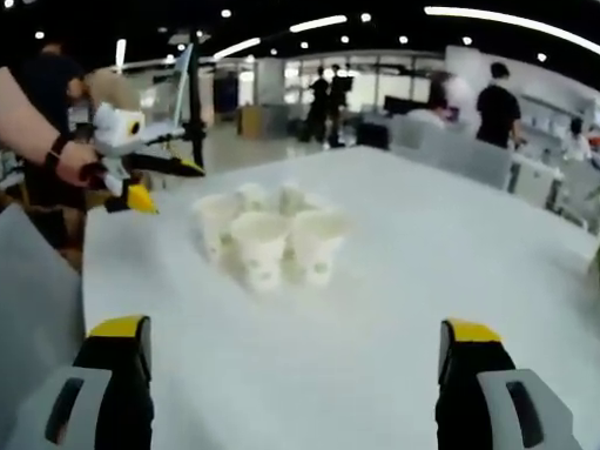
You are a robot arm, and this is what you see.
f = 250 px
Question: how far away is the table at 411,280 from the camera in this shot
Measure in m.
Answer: 0.347 metres

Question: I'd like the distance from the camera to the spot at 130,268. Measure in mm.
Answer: 331 millimetres

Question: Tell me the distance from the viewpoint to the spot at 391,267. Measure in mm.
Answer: 376 millimetres

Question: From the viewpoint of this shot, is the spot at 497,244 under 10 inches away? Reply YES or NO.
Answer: NO

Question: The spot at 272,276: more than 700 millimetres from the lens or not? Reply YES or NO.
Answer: NO

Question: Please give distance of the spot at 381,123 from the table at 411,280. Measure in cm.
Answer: 439.6 centimetres

